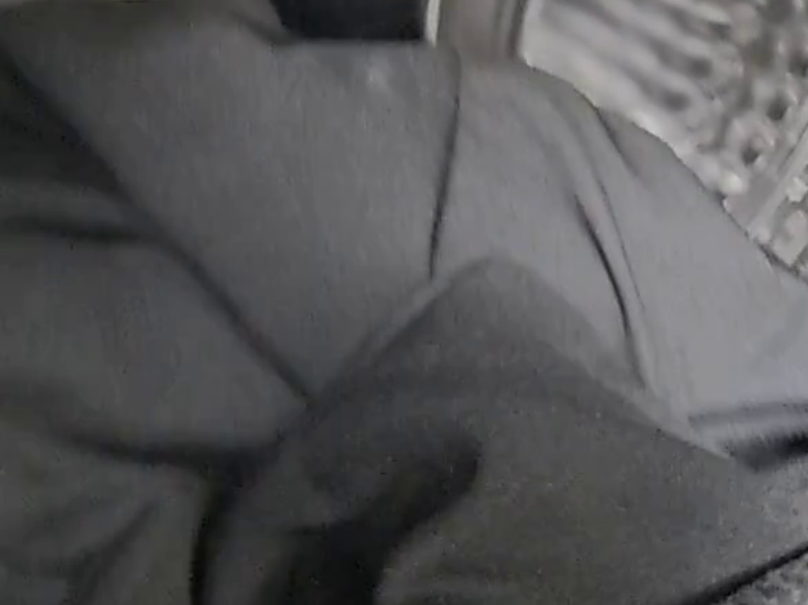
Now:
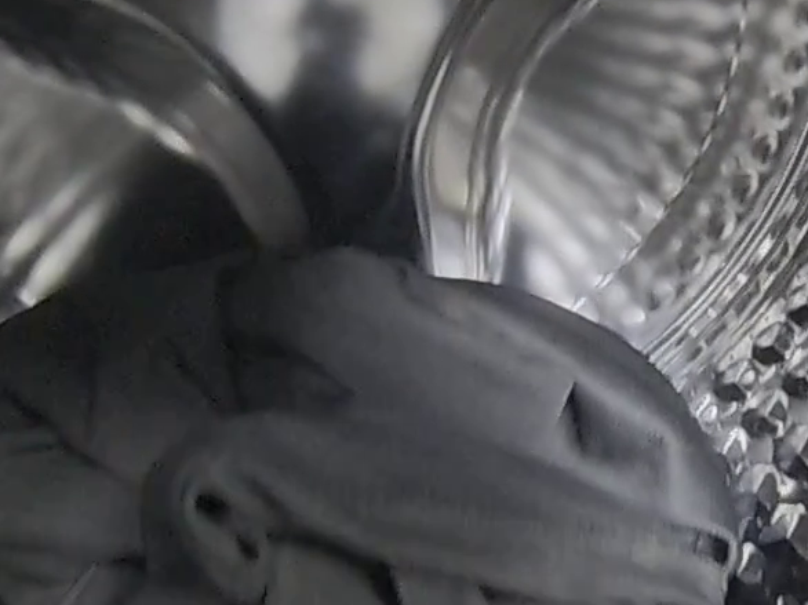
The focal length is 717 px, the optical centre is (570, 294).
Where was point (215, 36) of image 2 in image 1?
out of view
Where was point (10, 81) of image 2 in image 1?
out of view
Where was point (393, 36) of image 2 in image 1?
out of view
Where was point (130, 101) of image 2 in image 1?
out of view
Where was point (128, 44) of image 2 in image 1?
out of view
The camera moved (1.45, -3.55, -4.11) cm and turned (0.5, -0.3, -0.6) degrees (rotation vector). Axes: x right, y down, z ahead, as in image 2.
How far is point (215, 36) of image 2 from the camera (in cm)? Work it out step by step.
Match in image 1: out of view, so can't triangulate
Depth ≈ 21.3 cm
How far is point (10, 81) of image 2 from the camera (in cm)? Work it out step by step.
Match in image 1: out of view, so can't triangulate
Depth ≈ 20.4 cm
